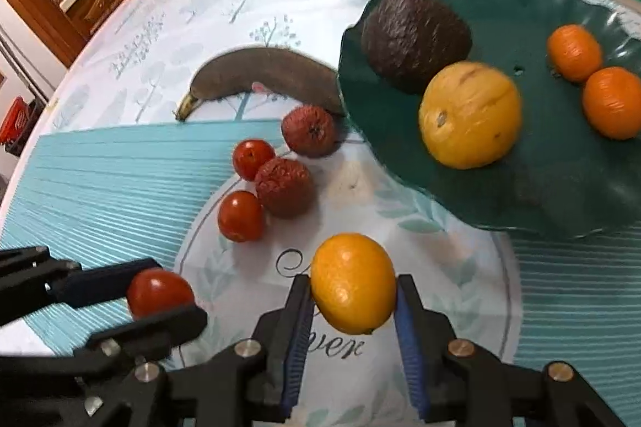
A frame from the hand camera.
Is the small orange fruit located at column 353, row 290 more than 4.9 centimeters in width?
no
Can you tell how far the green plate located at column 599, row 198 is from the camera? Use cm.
14.6 centimeters
